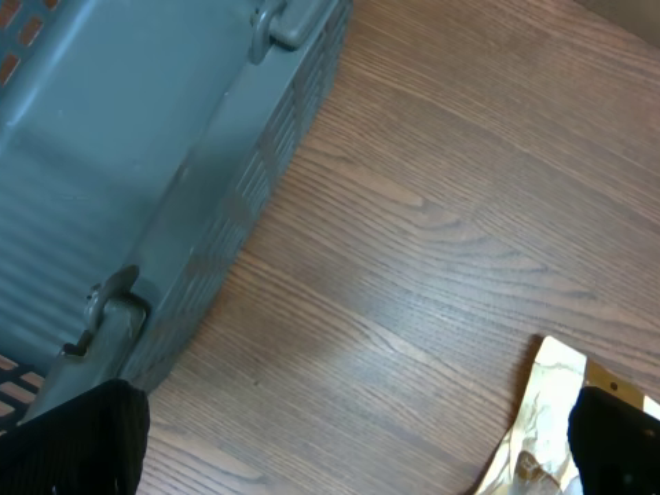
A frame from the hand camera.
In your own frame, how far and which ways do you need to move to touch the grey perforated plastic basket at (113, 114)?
21.9 cm to the left / 0.5 cm up / 34.2 cm forward
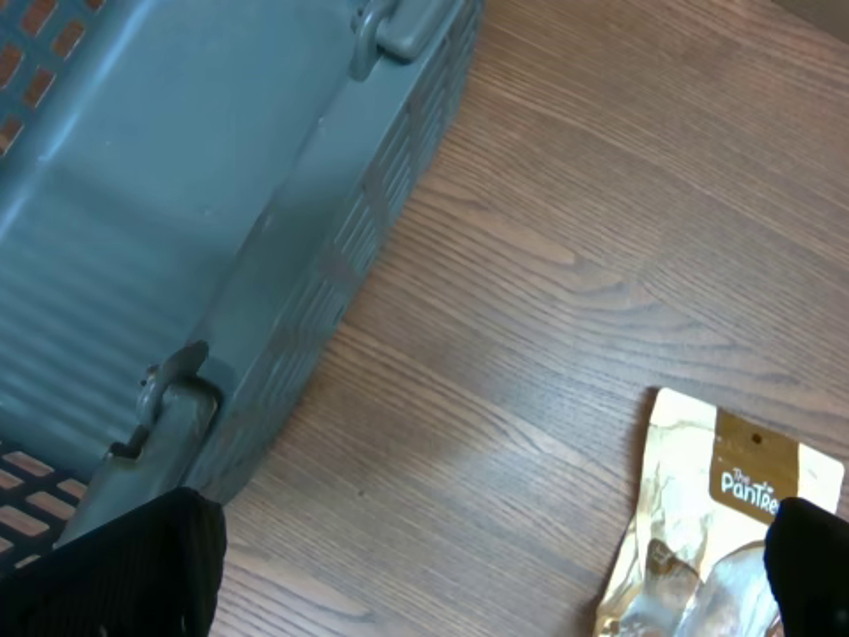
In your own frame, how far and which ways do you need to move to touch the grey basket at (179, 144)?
21.6 cm to the left / 0.7 cm up / 33.8 cm forward
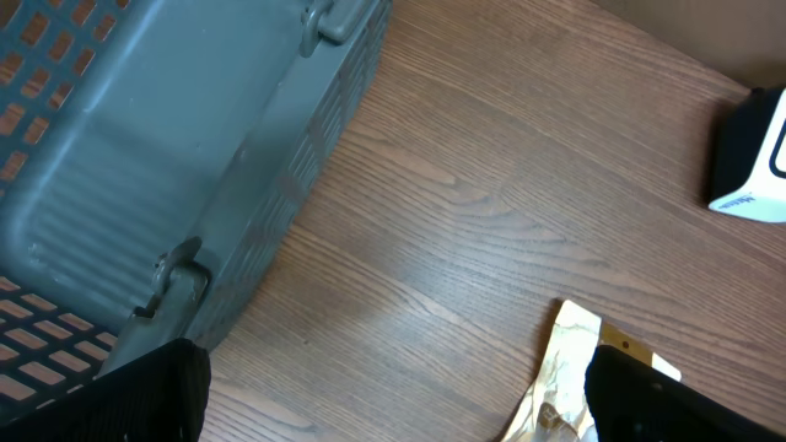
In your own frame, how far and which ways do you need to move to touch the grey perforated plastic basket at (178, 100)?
21.3 cm to the left / 0.8 cm up / 33.4 cm forward
